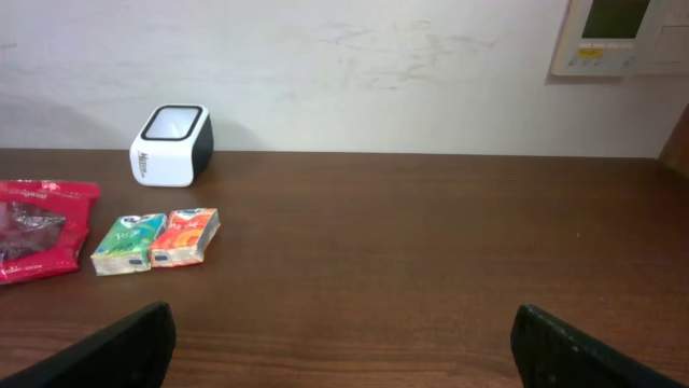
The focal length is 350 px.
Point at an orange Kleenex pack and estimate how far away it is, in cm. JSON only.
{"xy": [178, 248], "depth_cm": 35.0}
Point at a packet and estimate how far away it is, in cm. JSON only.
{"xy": [121, 254], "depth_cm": 34.1}
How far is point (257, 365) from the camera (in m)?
0.268
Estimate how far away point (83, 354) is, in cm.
6.5
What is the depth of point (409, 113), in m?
0.603
